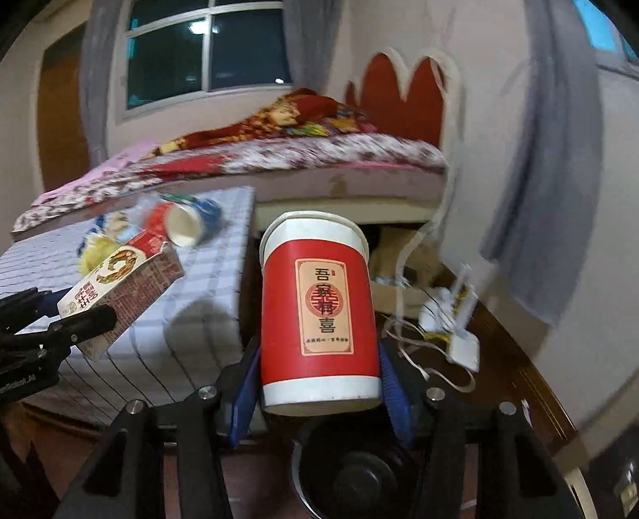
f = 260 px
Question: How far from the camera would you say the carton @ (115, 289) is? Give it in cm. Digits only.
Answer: 12.2

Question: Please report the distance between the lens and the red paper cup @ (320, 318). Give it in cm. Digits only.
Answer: 9.8

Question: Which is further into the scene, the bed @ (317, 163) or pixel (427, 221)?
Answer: pixel (427, 221)

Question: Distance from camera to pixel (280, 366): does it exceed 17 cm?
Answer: no

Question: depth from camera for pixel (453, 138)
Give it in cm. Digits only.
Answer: 80.1

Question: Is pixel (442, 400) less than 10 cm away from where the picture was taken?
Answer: yes

